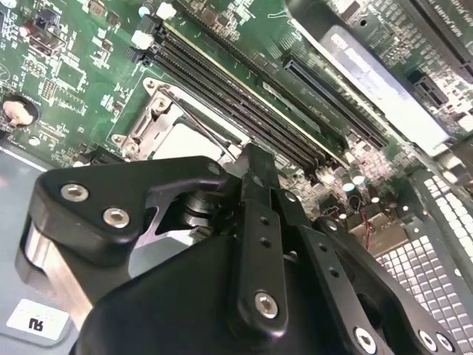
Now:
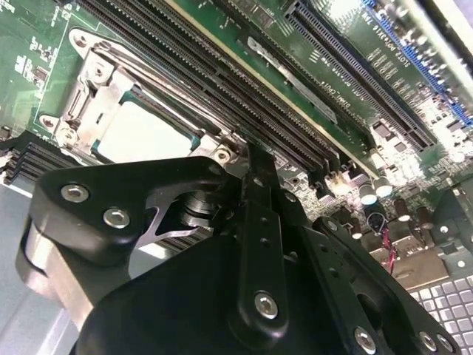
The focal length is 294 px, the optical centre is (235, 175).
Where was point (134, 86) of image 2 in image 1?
[184, 113]
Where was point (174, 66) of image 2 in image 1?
[212, 99]
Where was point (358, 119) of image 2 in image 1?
[336, 130]
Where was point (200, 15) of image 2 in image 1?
[236, 72]
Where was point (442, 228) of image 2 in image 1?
[404, 207]
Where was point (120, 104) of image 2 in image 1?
[173, 125]
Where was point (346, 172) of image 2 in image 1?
[330, 166]
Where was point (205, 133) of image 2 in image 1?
[230, 143]
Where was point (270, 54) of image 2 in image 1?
[276, 91]
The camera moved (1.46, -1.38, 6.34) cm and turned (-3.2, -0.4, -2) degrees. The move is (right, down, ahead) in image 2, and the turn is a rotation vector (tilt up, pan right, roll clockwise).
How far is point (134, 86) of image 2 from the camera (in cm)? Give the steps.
Match in image 1: (184, 113)
Lens distortion: small
Corrected for the turn = (184, 113) rotated by (3.2, 0.4, 2) degrees = (188, 94)
Disparity in x = 188 − 134 = 54 px
Pixels from centre = 188 − 235 = -47 px
Depth = (focal length × move right − pixels from centre × move ahead) ÷ disparity = (294 × 1.46 − (-47) × 6.34) ÷ 54 = (429.24 − (-297.98)) ÷ 54 = 727.22 ÷ 54 = 13.5 cm
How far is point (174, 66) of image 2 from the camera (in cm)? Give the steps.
Match in image 1: (212, 99)
Lens distortion: small
Corrected for the turn = (212, 99) rotated by (3.2, 0.4, 2) degrees = (217, 81)
Disparity in x = 217 − 174 = 43 px
Pixels from centre = 217 − 235 = -18 px
Depth = (focal length × move right − pixels from centre × move ahead) ÷ disparity = (294 × 1.46 − (-18) × 6.34) ÷ 43 = (429.24 − (-114.12)) ÷ 43 = 543.36 ÷ 43 = 12.6 cm
